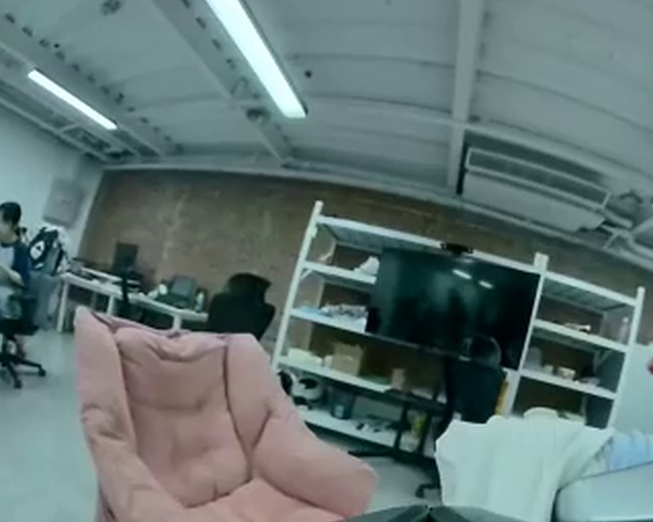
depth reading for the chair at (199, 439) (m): 0.83
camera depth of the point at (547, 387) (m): 2.24
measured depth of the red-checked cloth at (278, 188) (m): Not in the image.
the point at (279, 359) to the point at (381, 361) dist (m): 0.99
